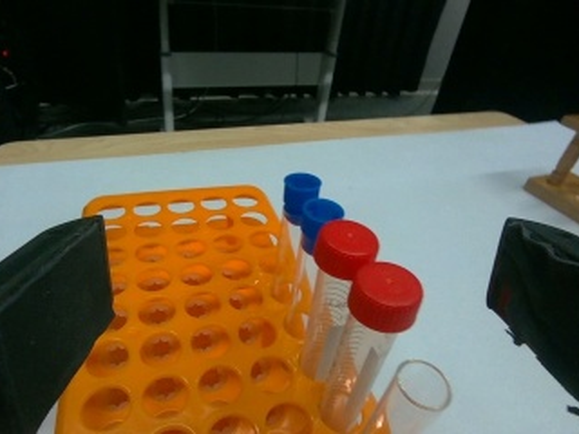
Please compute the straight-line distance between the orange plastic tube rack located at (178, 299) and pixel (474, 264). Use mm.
Around 248 millimeters.
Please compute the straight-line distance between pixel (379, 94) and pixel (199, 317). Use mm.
Around 2638 millimeters.
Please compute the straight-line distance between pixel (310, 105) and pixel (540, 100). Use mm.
Around 1293 millimeters.
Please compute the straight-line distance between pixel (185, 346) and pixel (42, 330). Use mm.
Around 123 millimeters.
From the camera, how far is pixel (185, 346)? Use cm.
The camera is 17.5 centimeters from pixel (185, 346).
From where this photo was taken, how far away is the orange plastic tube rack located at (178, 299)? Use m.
I'd say 0.197 meters.
